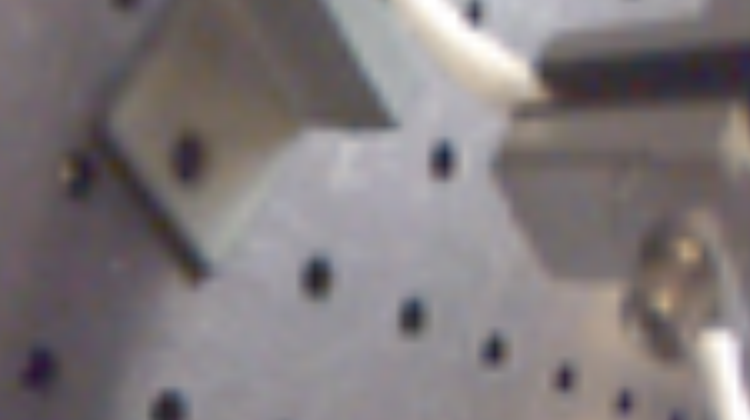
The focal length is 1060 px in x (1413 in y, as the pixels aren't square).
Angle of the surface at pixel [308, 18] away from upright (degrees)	5
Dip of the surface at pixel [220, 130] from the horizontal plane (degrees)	1
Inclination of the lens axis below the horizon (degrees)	51
